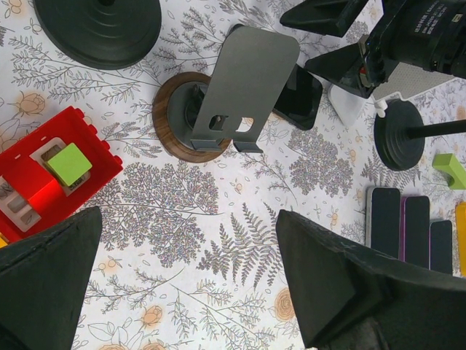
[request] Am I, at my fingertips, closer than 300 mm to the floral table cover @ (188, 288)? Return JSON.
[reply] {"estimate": true}
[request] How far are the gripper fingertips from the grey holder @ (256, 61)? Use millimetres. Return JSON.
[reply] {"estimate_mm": 143}
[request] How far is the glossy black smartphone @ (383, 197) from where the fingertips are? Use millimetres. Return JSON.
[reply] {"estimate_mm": 418}
